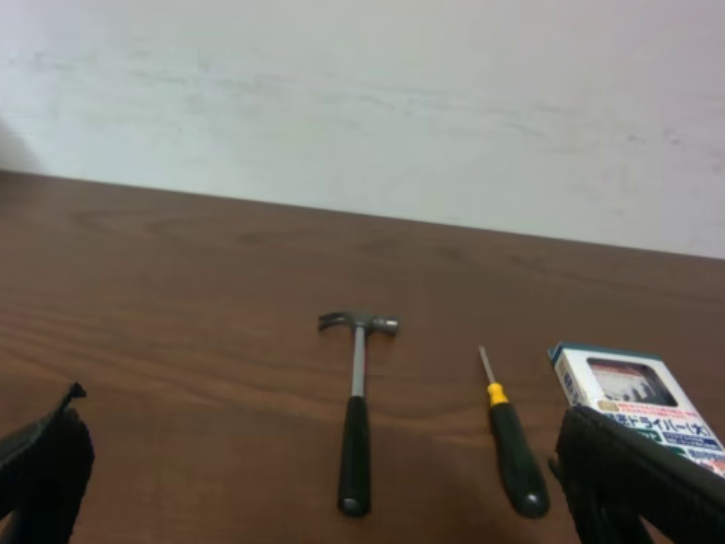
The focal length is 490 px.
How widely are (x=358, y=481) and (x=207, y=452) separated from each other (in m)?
0.092

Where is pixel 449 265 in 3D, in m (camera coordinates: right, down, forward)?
(0.091, -0.007, 0.534)

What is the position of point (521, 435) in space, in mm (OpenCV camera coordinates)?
(100, 104, 321)

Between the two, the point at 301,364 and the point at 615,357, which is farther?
the point at 615,357

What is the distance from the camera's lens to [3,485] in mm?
68

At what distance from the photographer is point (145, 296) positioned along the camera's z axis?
16.27 inches

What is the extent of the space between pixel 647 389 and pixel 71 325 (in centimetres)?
43.3

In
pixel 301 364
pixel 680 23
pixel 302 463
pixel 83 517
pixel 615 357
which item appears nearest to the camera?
pixel 83 517

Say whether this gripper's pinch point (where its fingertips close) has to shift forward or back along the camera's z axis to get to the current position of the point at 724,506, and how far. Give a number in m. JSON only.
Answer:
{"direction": "back", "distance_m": 0.029}

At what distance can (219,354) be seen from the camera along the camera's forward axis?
1.193ft

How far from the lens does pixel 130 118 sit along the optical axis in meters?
0.567

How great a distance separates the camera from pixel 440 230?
60.9 centimetres

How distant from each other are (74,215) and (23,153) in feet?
0.530

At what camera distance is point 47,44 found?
0.527m

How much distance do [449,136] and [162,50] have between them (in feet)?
1.103

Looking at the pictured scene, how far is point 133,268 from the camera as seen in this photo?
1.472ft

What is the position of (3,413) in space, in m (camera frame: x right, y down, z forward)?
(-0.226, 0.089, 0.288)

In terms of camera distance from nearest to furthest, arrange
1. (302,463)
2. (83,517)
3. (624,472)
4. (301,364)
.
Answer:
(624,472), (83,517), (302,463), (301,364)

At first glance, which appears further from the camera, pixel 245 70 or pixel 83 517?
pixel 245 70

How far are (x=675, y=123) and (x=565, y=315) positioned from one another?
0.253 meters

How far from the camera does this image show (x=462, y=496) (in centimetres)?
29.0

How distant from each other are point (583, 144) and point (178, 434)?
506mm

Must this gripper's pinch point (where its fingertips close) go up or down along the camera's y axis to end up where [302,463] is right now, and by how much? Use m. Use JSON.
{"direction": "down", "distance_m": 0.080}

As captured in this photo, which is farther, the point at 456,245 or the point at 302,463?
the point at 456,245

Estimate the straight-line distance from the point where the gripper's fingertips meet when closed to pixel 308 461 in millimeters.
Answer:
216

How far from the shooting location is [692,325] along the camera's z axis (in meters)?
0.489

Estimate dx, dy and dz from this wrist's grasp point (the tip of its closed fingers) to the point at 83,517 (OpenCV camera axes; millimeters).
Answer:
(-136, 93, 147)
